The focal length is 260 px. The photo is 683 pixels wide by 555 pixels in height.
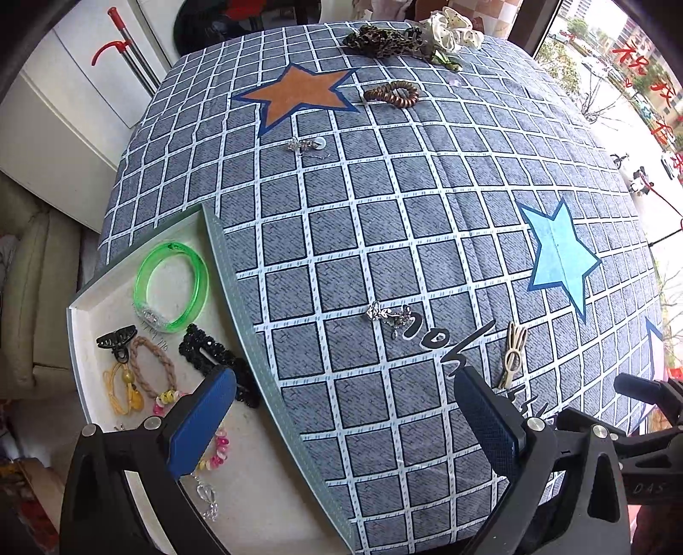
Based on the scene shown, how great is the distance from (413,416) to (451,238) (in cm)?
14.4

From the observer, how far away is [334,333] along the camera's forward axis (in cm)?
19.1

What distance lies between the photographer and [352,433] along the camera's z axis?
0.575 ft

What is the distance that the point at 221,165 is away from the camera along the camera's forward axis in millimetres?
226

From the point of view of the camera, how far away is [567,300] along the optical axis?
19.0cm

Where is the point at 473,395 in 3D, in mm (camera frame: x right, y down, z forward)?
(48, 38, 84)

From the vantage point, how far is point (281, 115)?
0.779 feet

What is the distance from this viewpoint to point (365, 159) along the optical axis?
221 millimetres

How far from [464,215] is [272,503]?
296mm

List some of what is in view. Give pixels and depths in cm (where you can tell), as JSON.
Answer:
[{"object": "cream hair clip", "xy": [512, 354], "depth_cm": 18.0}, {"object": "leopard scrunchie", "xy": [379, 41]}, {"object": "silver ornament", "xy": [388, 316], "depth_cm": 19.0}, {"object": "black rhinestone clip", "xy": [205, 351], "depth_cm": 18.0}, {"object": "white scrunchie", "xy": [452, 28]}, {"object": "green bangle", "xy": [170, 293]}]

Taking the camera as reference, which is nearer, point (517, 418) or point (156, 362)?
point (517, 418)

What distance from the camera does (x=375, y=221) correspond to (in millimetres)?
208

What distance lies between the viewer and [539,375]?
17.9 cm

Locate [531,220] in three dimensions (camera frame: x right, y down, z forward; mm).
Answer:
(185, -70, 206)

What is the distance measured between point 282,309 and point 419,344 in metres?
0.106

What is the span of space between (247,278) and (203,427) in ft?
0.466

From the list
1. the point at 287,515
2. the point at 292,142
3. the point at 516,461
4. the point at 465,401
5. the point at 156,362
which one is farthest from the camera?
the point at 292,142

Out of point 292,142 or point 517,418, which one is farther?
point 292,142
